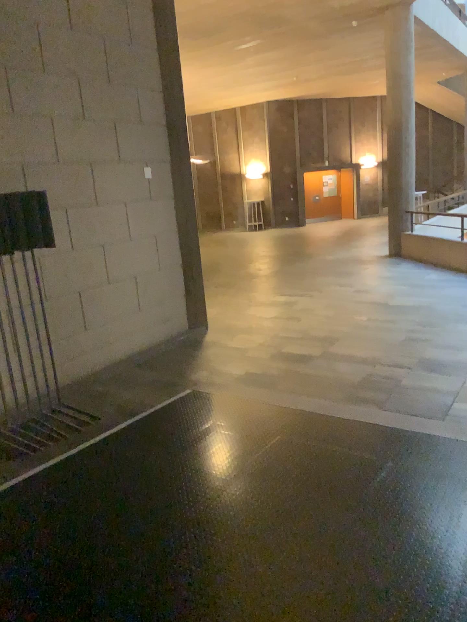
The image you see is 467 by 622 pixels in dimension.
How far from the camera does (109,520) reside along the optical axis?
8.62 ft

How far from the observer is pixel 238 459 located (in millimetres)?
3197

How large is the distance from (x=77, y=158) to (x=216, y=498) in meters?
3.51

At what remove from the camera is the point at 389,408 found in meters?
3.87

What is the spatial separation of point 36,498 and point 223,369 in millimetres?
2380

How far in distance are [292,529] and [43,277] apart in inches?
128

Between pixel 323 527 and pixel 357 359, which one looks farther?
pixel 357 359

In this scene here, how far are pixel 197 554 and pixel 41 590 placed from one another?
667mm

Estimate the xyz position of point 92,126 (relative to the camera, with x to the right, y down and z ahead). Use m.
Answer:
(-1.36, -1.72, 5.00)

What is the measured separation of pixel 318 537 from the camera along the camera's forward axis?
7.88 feet

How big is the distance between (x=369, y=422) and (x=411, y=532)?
1.28 meters

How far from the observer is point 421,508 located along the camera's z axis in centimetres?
258

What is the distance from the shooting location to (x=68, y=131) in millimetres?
4770

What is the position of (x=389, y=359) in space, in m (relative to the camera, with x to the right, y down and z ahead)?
(1.49, 0.53, 4.89)

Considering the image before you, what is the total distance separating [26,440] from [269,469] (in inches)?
74.1

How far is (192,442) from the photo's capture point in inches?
137

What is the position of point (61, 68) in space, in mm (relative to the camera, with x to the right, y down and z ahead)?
(-1547, -2130, 4652)

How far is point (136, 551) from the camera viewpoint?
237 cm

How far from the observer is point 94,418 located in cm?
407
